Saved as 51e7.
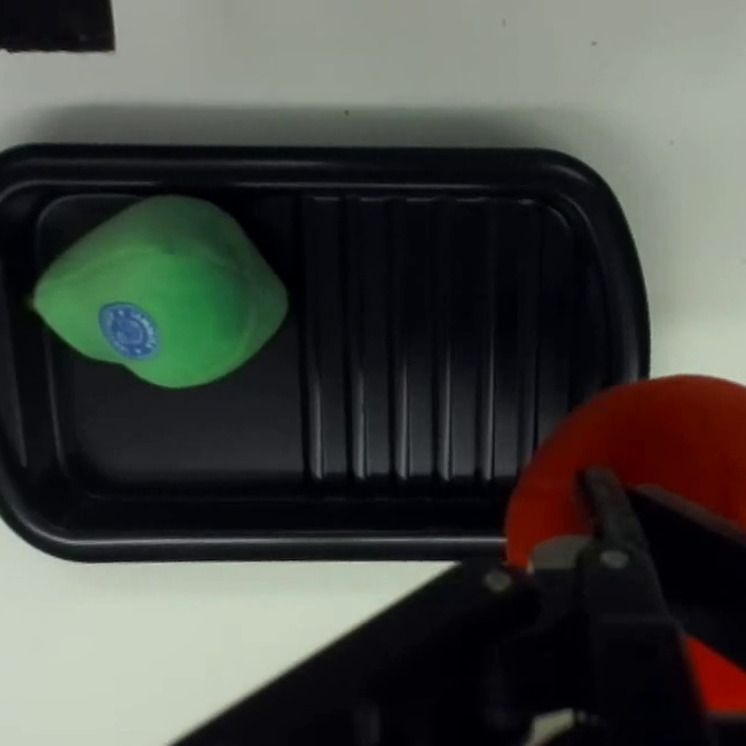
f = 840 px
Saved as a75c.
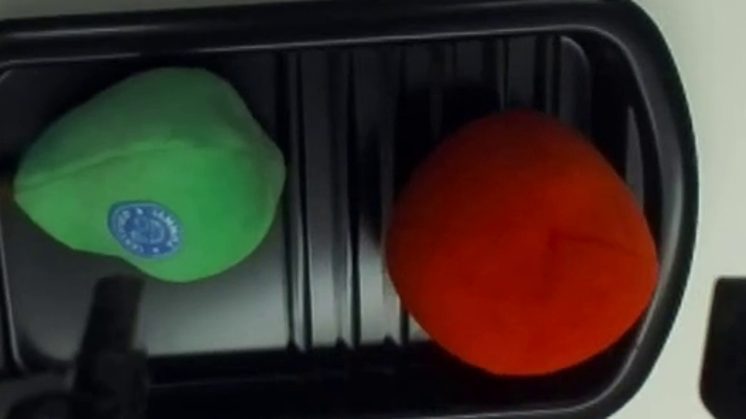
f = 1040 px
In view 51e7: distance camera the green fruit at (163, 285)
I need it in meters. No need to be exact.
0.26 m.
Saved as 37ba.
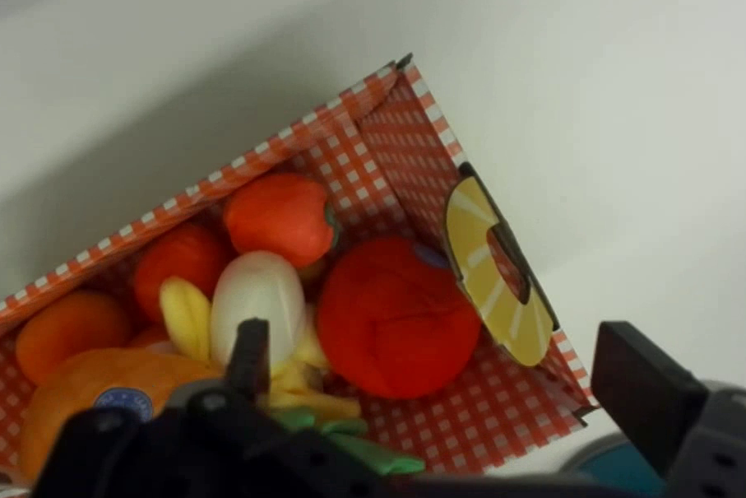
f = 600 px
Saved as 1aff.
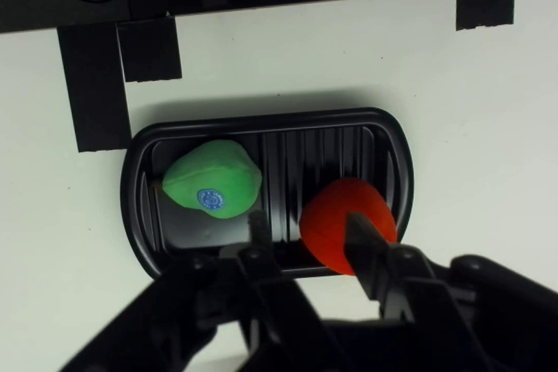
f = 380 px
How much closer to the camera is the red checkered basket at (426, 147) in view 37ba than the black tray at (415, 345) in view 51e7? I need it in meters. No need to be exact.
0.08 m.
